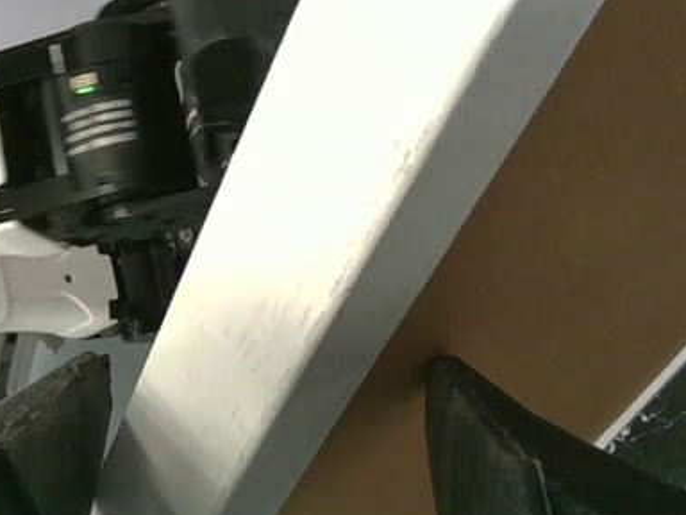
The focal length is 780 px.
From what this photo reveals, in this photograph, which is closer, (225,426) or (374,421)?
(225,426)

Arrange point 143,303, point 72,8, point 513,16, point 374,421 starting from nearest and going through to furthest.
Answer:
1. point 513,16
2. point 374,421
3. point 143,303
4. point 72,8

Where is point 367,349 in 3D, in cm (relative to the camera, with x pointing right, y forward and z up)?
(0.4, 12.0, -1.4)

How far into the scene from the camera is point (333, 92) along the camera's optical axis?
10.8 cm

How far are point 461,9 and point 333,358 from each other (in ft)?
0.171

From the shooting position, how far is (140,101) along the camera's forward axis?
0.272 meters

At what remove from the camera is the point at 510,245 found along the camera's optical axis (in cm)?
14.0

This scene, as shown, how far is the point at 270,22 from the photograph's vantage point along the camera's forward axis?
21.7 centimetres

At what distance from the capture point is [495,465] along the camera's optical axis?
96 mm

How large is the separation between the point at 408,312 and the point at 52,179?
0.609ft

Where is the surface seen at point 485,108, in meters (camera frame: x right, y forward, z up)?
(0.018, 0.100, 0.019)

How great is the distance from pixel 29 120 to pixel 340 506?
0.191 meters

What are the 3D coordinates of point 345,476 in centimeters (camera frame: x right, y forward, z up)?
(0.0, 15.4, -4.4)

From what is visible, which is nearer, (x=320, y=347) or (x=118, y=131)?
(x=320, y=347)

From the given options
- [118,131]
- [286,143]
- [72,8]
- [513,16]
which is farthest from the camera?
[72,8]

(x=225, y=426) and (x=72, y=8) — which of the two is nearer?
(x=225, y=426)

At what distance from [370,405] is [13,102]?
7.97 inches

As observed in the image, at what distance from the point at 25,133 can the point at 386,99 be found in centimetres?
21.3

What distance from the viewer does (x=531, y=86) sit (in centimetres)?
10.3

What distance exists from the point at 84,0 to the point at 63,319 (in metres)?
0.400

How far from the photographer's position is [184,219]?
0.296 meters

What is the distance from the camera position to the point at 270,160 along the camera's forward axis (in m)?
0.116

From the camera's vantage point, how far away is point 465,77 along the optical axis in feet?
0.312
